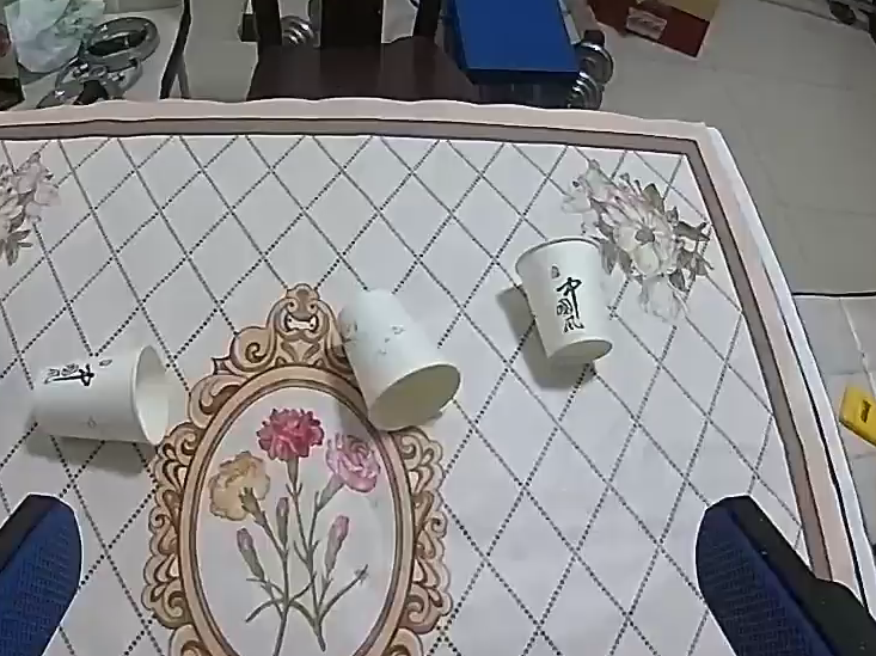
Give the 3D distance separating the white printed cup near (118, 393) and the plain white cup near (404, 376). Answer in a sentence. The distance of the white printed cup near (118, 393) from the plain white cup near (404, 376) is about 19.6 centimeters.
Width of the plain white cup near (404, 376) please. Answer in a sentence. The true width of the plain white cup near (404, 376) is 6.2 centimeters.
What length does the plain white cup near (404, 376) have? Answer in a sentence. Measured along its longest side, the plain white cup near (404, 376) is about 10.3 centimeters.
